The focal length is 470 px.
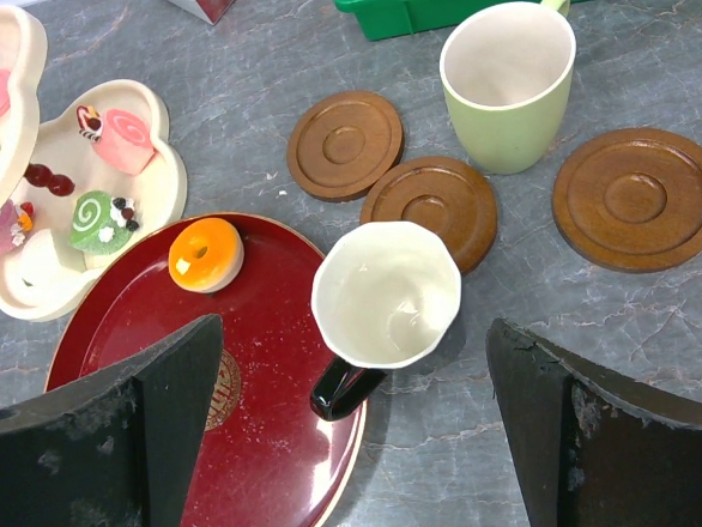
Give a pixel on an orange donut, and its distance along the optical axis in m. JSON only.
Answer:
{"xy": [206, 254], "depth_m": 0.399}

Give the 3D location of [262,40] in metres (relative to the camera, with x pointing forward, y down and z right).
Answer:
(0.515, -0.244, -0.096)

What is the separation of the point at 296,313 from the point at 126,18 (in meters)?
0.486

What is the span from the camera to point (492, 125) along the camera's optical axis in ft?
0.979

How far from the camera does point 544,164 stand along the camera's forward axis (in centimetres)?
36.7

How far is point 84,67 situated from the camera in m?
0.604

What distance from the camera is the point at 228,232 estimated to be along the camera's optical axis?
1.324 ft

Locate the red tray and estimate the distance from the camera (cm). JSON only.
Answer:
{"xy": [265, 438], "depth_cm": 36.2}

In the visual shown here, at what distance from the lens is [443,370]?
0.340 meters

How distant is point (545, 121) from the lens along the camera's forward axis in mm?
302

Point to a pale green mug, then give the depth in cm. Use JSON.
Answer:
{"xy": [507, 79], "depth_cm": 34.9}

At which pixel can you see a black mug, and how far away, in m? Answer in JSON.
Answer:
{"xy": [387, 297], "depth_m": 0.266}

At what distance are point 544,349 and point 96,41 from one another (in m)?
0.701

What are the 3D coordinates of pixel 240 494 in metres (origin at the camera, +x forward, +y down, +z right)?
(0.354, 0.176, -0.084)

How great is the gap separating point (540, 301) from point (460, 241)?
7.3cm

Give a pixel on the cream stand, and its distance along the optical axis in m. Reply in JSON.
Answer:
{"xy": [25, 301], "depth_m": 0.489}

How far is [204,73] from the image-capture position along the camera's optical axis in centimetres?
52.7

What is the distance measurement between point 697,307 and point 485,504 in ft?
0.627

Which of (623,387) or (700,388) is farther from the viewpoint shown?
(700,388)

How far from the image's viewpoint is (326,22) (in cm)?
49.3

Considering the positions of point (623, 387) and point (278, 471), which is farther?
point (278, 471)

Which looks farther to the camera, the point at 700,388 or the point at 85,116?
the point at 85,116
